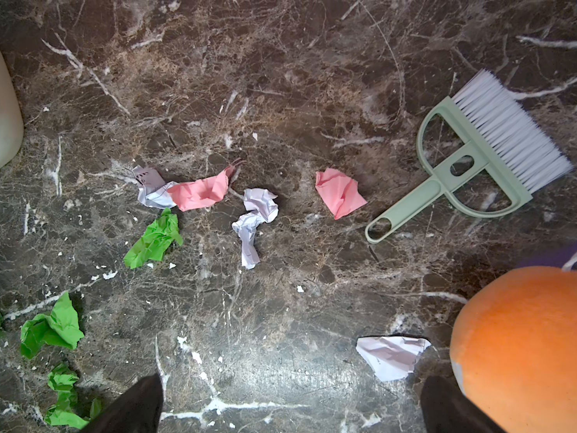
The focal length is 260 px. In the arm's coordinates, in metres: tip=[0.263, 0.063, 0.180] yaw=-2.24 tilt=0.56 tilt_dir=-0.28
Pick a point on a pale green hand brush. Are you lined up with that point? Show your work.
Pale green hand brush: at (508, 146)
Going straight down, the gripper lands at: (326, 303)
Gap right in the picture ≈ 0.158 m
Gap up in the picture ≈ 0.133 m
Picture right, in the arm's axes = (cos(yaw), sin(yaw)) = (cos(-2.24), sin(-2.24)) = (-0.620, -0.784)
Picture up, in the arm's axes = (-sin(yaw), cos(yaw)) = (0.784, -0.620)
Move = gap right × picture right + gap up × picture up = 0.158 × (-0.620, -0.784) + 0.133 × (0.784, -0.620) = (0.006, -0.206) m
New position = tip + move = (0.263, 0.063) + (0.006, -0.206) = (0.269, -0.143) m
Length of the move = √(0.006² + (-0.206)²) = 0.206 m
Lined up (within 0.02 m)? 0.206 ≥ 0.02, so no
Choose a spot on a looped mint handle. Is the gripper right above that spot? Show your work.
Looped mint handle: at (475, 148)
Going straight down, the gripper lands at: (326, 303)
Gap right in the picture ≈ 0.132 m
Gap up in the picture ≈ 0.133 m
Picture right, in the arm's axes = (cos(yaw), sin(yaw)) = (cos(-2.24), sin(-2.24)) = (-0.620, -0.784)
Picture up, in the arm's axes = (-sin(yaw), cos(yaw)) = (0.784, -0.620)
Move = gap right × picture right + gap up × picture up = 0.132 × (-0.620, -0.784) + 0.133 × (0.784, -0.620) = (0.022, -0.186) m
New position = tip + move = (0.263, 0.063) + (0.022, -0.186) = (0.285, -0.123) m
Length of the move = √(0.022² + (-0.186)²) = 0.187 m
Lined up (within 0.02 m)? 0.187 ≥ 0.02, so no
